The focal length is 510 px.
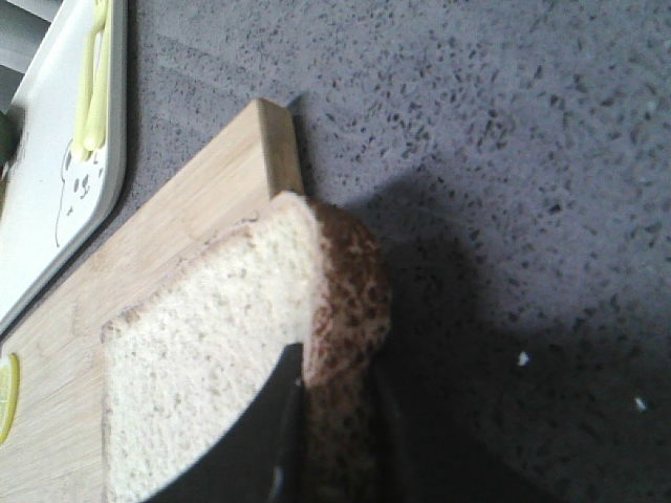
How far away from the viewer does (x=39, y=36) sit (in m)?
0.564

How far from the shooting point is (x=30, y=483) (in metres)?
0.287

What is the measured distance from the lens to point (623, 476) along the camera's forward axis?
9.9 centimetres

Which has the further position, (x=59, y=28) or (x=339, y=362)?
(x=59, y=28)

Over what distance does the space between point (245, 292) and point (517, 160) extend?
0.259 ft

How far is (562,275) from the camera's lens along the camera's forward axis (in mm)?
115

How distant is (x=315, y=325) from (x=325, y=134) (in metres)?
0.103

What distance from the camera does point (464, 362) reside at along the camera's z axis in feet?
0.419

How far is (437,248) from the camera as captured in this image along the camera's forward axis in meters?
0.140

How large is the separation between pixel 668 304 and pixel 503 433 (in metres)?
0.044

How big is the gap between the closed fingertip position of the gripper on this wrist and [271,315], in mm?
28

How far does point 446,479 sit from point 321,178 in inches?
5.12

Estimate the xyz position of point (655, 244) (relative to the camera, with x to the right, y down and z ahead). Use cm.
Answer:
(6.4, 0.1, 10.3)

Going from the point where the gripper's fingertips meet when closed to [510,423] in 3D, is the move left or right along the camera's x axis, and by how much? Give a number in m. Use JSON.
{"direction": "right", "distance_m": 0.037}

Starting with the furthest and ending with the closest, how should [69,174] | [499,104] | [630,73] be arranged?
[69,174]
[499,104]
[630,73]

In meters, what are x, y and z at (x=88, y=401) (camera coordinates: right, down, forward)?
(-0.117, 0.078, 0.250)

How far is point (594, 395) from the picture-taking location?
0.106 meters

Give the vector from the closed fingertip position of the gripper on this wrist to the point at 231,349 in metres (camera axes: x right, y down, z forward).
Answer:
(-0.031, -0.002, 0.026)

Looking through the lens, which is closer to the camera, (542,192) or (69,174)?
(542,192)

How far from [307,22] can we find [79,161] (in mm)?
235

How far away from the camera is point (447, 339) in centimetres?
13.3

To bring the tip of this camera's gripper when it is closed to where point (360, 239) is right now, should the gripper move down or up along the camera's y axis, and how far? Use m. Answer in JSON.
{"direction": "up", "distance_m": 0.032}

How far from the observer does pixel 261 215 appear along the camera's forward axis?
0.475ft

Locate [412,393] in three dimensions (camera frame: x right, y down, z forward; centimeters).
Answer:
(1.4, 2.6, 8.8)

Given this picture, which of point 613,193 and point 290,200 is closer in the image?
point 613,193

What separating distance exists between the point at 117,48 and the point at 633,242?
33.9 cm

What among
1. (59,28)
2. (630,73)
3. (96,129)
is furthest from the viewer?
(59,28)
